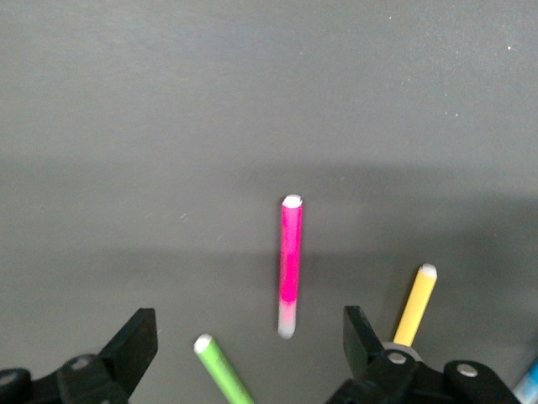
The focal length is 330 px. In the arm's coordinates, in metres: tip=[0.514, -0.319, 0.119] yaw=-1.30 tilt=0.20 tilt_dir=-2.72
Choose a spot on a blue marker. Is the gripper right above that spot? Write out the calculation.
Blue marker: at (525, 391)
Spot straight below the gripper: (254, 235)
Error right in the picture ≈ 0.283 m
Error up in the picture ≈ -0.190 m
Picture right, in the arm's axes = (cos(yaw), sin(yaw)) = (cos(-1.30), sin(-1.30)) = (0.267, -0.964)
Picture up, in the arm's axes = (-sin(yaw), cos(yaw)) = (0.964, 0.267)
Move = error right × picture right + error up × picture up = 0.283 × (0.267, -0.964) + (-0.190) × (0.964, 0.267) = (-0.108, -0.324) m
Goal = tip + move = (0.514, -0.319) + (-0.108, -0.324) = (0.406, -0.643) m
Distance to move = √((-0.108)² + (-0.324)²) = 0.342 m
Lined up (within 0.02 m)? 0.342 ≥ 0.02, so no
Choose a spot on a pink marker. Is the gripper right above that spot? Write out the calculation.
Pink marker: at (292, 205)
Spot straight below the gripper: (254, 235)
Error right in the picture ≈ 0.032 m
Error up in the picture ≈ 0.030 m
Picture right, in the arm's axes = (cos(yaw), sin(yaw)) = (cos(-1.30), sin(-1.30)) = (0.267, -0.964)
Picture up, in the arm's axes = (-sin(yaw), cos(yaw)) = (0.964, 0.267)
Move = error right × picture right + error up × picture up = 0.032 × (0.267, -0.964) + 0.030 × (0.964, 0.267) = (0.037, -0.023) m
Goal = tip + move = (0.514, -0.319) + (0.037, -0.023) = (0.551, -0.342) m
Distance to move = √(0.037² + (-0.023)²) = 0.044 m
Lined up (within 0.02 m)? 0.044 ≥ 0.02, so no
